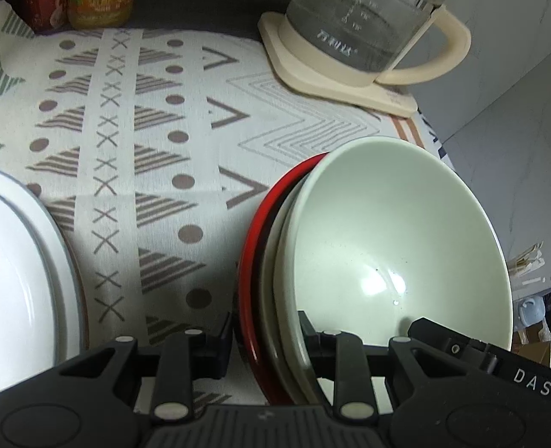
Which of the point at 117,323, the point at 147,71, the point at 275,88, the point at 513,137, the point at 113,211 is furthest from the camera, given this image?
the point at 513,137

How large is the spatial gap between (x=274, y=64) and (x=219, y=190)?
0.583 ft

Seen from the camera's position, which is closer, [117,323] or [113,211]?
[117,323]

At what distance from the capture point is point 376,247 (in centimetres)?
19.2

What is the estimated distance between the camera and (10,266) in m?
0.138

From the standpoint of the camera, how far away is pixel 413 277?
0.192 meters

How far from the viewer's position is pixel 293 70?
316 mm

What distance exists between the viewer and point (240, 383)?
189 mm

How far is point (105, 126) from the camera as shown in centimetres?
22.6

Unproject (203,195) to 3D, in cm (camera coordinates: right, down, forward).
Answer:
(-5.4, -2.2, 23.5)

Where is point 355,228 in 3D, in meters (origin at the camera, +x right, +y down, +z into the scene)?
(0.048, 0.002, 0.185)

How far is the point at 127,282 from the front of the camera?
187 millimetres

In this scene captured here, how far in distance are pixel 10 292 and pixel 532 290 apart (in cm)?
89.9

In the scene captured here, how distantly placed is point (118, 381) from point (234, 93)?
28.4 cm

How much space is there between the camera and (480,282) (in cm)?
16.4

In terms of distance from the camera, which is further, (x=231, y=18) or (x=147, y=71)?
(x=231, y=18)

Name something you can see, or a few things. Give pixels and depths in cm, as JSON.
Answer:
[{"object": "red plate", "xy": [255, 266], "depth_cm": 12.9}, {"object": "pale green bowl", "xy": [395, 239], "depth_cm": 19.0}, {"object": "patterned cloth", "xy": [148, 138], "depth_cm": 23.8}]
